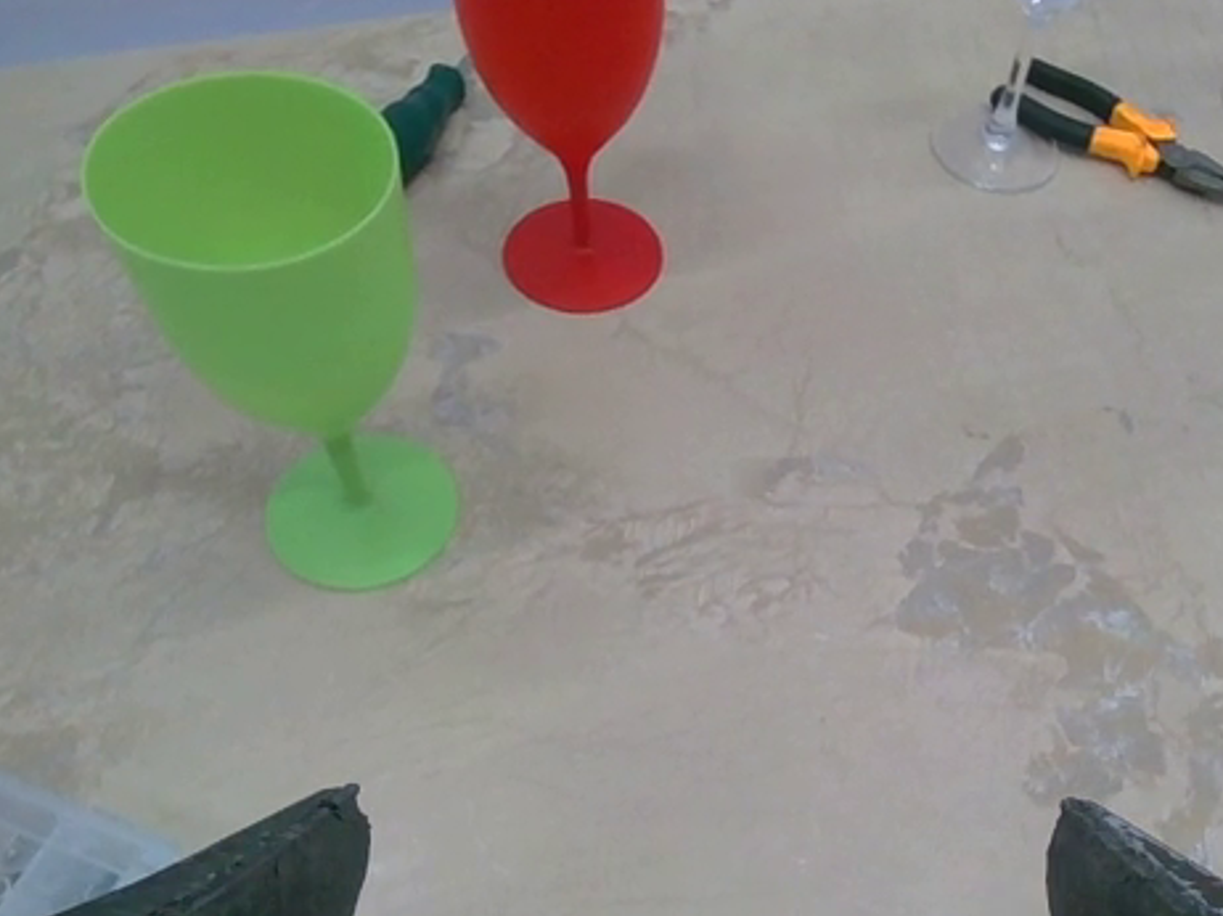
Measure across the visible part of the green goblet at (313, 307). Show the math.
Real size ≈ 18.0 cm
Edges: (192, 79), (441, 546)
Apparent size = √((441 - 192)² + (546 - 79)²) = 529 px
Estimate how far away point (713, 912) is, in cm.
38.9
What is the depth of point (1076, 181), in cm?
59.9
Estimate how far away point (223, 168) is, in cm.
34.7
